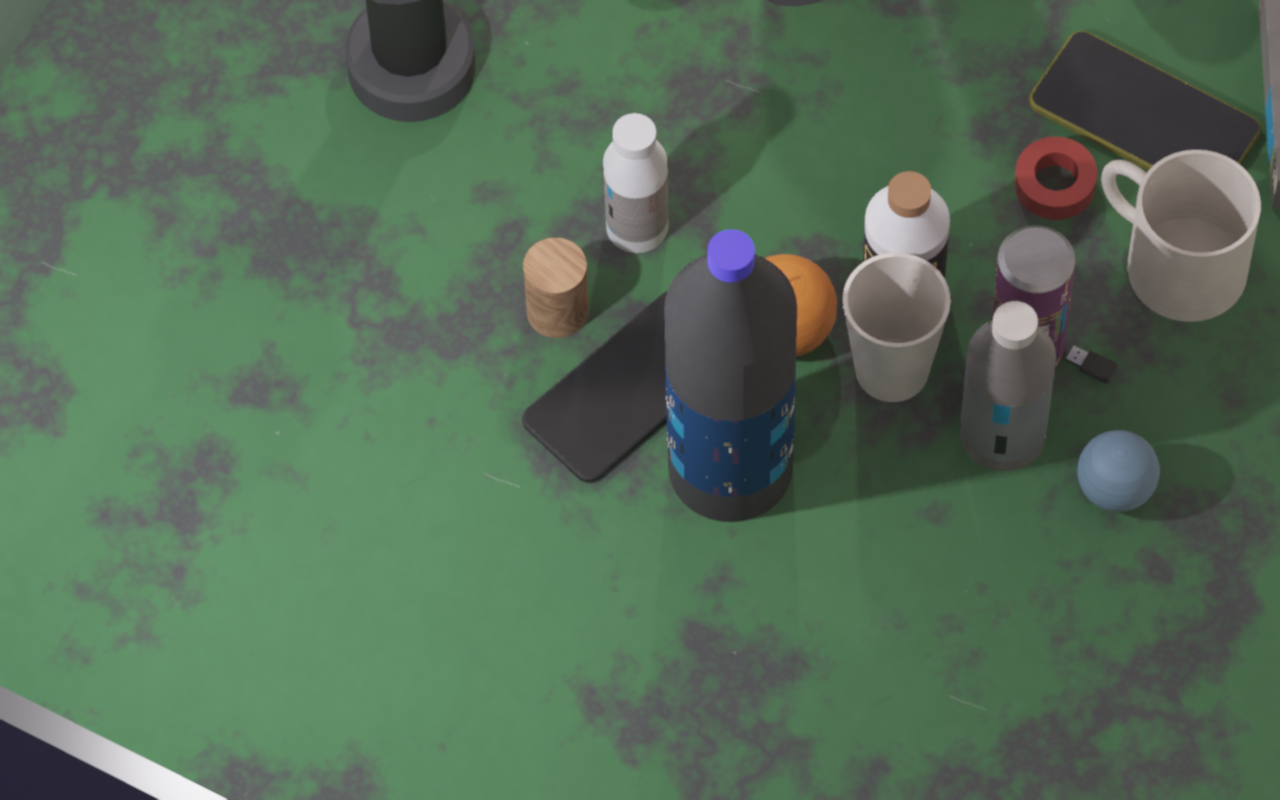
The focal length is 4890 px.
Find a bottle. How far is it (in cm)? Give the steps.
Pixel: (636, 186)
Opposite edges: (604, 184), (667, 182)
Span in the image = √((667 - 604)² + (184 - 182)²) = 63 px
Real span ≈ 4.4 cm
Depth = focal length × real span / span in the image = 4890 × 4.4 / 63 = 341.5 cm
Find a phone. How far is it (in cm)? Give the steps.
Pixel: (1137, 105)
Opposite edges: (1049, 65), (1241, 164)
Span in the image = √((1241 - 1049)² + (164 - 65)²) = 216 px
Real span ≈ 15.9 cm
Depth = focal length × real span / span in the image = 4890 × 15.9 / 216 = 360.0 cm
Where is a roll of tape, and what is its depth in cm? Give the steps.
Pixel: (1060, 157)
Opposite edges: (1056, 137), (1056, 219)
Span in the image = 219 - 137 = 82 px
Real span ≈ 6.2 cm
Depth = focal length × real span / span in the image = 4890 × 6.2 / 82 = 369.7 cm
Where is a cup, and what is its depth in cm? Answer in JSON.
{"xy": [895, 323], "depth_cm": 346.7}
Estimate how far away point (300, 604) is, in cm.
339.7
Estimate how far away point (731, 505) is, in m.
3.398
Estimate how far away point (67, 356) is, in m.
3.490
